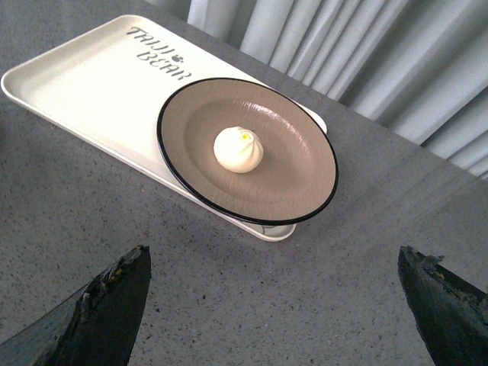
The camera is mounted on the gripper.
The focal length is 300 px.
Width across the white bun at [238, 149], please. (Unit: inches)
Approximately 2.3 in

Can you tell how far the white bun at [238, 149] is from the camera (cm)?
Approximately 33.4 cm

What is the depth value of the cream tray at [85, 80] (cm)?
Approximately 39.8 cm

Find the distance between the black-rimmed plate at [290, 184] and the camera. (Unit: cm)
Approximately 36.4 cm

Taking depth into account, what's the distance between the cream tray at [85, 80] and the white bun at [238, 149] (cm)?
Approximately 23.6 cm

